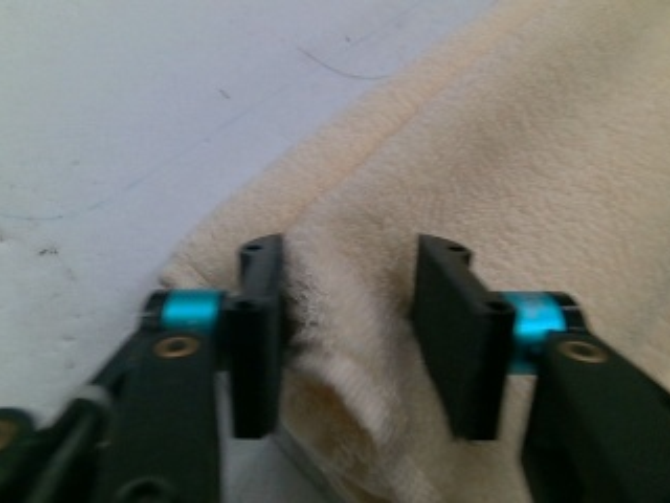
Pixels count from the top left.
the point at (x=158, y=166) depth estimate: 15 centimeters
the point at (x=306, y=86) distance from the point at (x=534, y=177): 9 centimeters
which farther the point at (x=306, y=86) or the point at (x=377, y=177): the point at (x=306, y=86)
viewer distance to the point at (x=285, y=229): 13 centimeters
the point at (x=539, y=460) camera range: 7 centimeters
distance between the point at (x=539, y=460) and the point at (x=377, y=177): 9 centimeters
